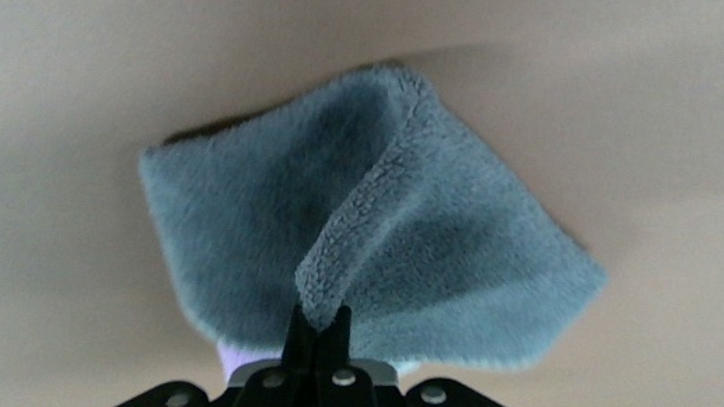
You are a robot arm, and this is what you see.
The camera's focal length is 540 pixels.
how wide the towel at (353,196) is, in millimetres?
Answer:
118 millimetres.
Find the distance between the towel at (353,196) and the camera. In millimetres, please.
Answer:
153 millimetres.
